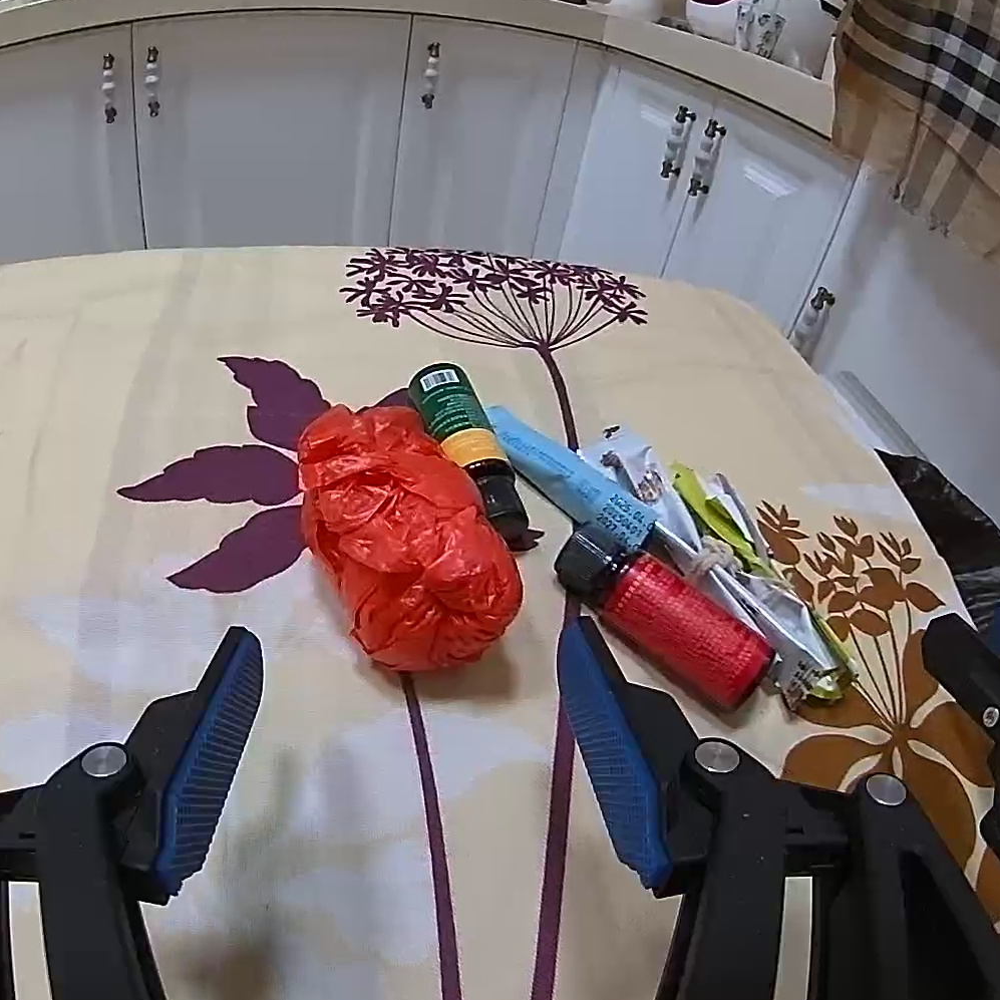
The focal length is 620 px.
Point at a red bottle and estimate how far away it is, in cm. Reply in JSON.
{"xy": [709, 651], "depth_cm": 15.0}
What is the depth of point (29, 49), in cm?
62.9
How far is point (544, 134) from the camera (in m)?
0.965
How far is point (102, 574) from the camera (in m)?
0.170
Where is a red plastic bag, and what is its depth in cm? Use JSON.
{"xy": [430, 588], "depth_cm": 13.8}
